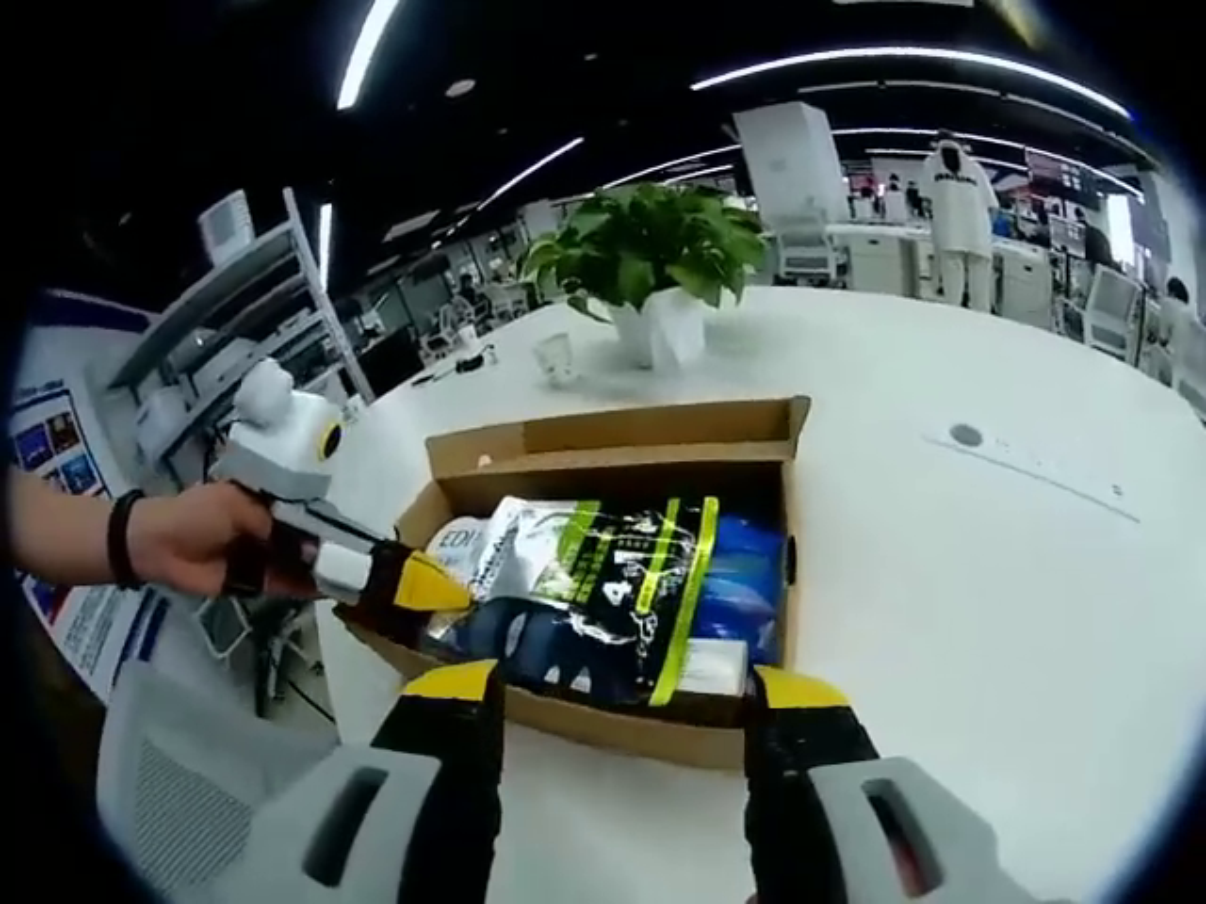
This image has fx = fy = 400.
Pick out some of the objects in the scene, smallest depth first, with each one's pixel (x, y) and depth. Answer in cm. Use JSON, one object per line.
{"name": "blue package", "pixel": [537, 646], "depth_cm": 18.5}
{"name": "blue package", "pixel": [739, 599], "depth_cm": 18.6}
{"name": "black green snack bag", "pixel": [637, 577], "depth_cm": 20.4}
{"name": "cardboard box", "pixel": [688, 428], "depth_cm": 38.4}
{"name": "green potted plant", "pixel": [654, 255], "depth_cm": 48.7}
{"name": "clear glass cup", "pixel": [553, 355], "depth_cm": 65.1}
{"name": "white cabinet", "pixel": [880, 264], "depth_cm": 211.2}
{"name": "white chair", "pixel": [801, 242], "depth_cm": 245.1}
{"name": "white chair", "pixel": [894, 200], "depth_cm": 323.4}
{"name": "white chair", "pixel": [863, 208], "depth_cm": 360.0}
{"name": "white chair", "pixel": [436, 345], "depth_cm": 456.7}
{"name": "white chair", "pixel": [504, 306], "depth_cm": 488.3}
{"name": "white chair", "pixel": [462, 309], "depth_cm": 494.4}

